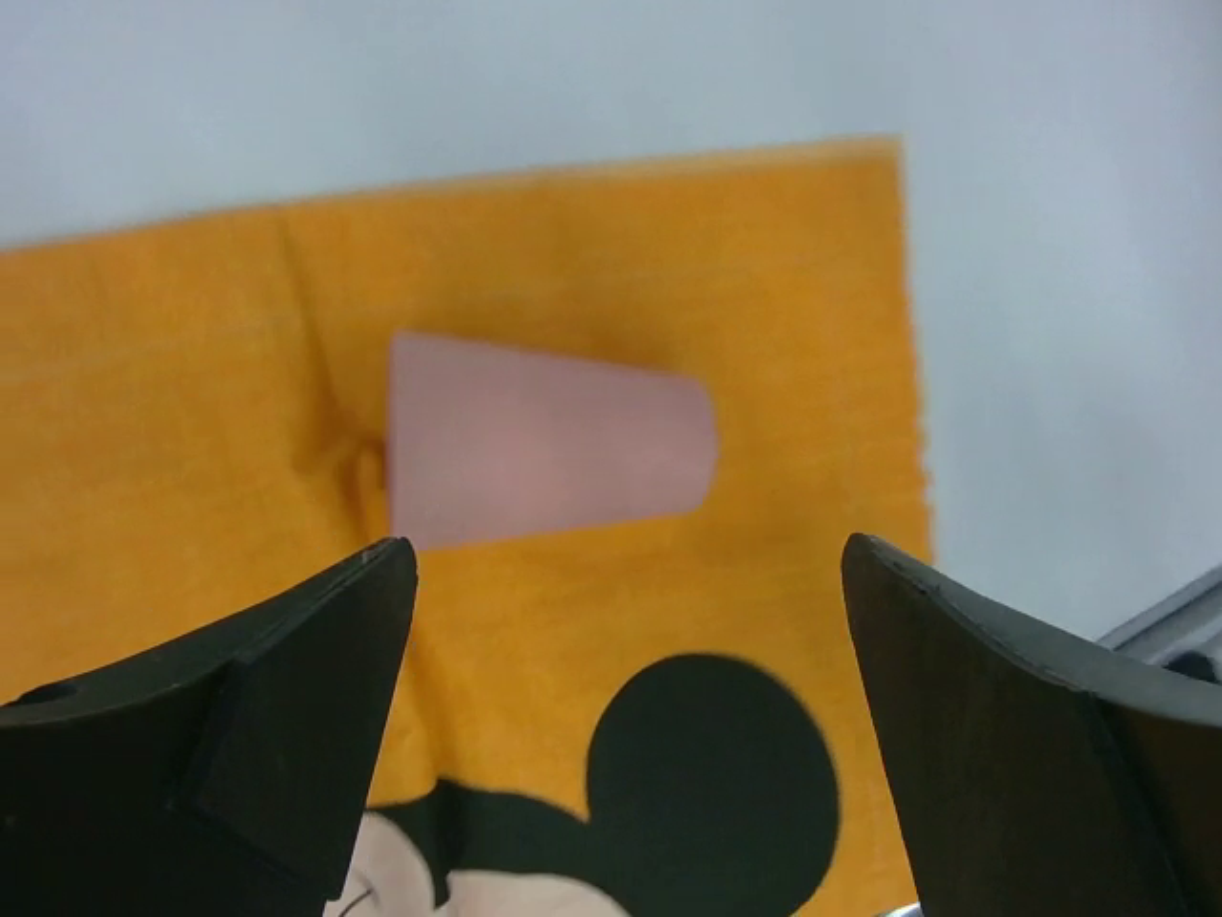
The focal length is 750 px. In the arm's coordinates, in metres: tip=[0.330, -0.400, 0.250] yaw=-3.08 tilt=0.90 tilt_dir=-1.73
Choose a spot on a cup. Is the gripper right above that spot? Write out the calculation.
Cup: pixel (545, 463)
Spot straight below the gripper: (512, 499)
Offset right in the picture: about 0.016 m
Offset up in the picture: about 0.017 m
Picture right, in the arm's axes = (cos(yaw), sin(yaw)) = (cos(-3.08), sin(-3.08)) = (-0.998, -0.062)
Picture up, in the arm's axes = (-sin(yaw), cos(yaw)) = (0.062, -0.998)
Move = offset right * picture right + offset up * picture up = 0.016 * (-0.998, -0.062) + 0.017 * (0.062, -0.998) = (-0.015, -0.018) m
Target = tip + move = (0.330, -0.400) + (-0.015, -0.018) = (0.315, -0.418) m
Length of the move = sqrt((-0.015)^2 + (-0.018)^2) = 0.023 m
Lined up (within 0.02 m)? 0.023 >= 0.02, so no
